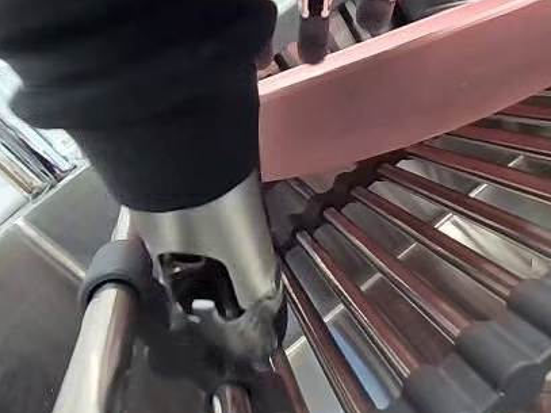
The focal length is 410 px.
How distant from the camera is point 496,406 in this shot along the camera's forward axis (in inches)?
3.48

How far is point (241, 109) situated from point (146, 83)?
0.050 ft

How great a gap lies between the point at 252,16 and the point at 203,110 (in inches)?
0.57

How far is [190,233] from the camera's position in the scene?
0.071 m

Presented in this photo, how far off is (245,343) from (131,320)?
0.025 metres

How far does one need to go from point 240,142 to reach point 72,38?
27 mm

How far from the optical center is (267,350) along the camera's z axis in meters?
0.092

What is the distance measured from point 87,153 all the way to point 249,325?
4.7 cm

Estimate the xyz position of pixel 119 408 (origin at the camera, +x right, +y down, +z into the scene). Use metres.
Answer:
(-0.023, 0.030, 0.063)

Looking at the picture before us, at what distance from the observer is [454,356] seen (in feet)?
0.321

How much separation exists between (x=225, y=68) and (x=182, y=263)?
0.119ft

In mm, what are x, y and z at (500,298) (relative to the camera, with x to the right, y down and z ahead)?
(63, 26, 118)

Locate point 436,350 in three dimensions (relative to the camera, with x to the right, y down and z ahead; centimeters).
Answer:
(5.4, 4.8, 14.2)

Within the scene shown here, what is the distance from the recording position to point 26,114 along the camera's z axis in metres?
0.056

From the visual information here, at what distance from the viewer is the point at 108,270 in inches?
3.16

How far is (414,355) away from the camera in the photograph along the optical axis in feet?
0.369

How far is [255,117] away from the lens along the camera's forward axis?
2.63 inches

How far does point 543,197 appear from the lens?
0.436 feet
